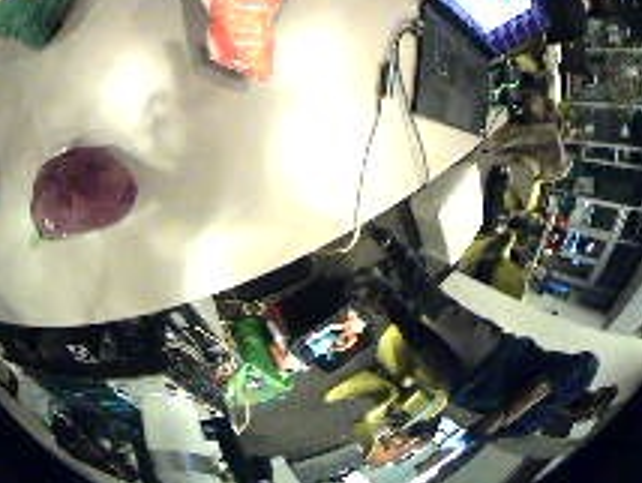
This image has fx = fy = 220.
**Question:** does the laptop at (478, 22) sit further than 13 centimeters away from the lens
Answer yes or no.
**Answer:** yes

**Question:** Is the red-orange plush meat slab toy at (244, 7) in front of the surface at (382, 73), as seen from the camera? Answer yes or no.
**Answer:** yes

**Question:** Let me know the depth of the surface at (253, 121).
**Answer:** about 24.3 centimeters

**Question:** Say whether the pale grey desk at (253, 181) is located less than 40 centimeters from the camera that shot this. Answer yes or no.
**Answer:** yes

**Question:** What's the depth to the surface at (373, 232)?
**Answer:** about 125.7 centimeters

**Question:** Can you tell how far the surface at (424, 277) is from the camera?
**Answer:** about 98.4 centimeters

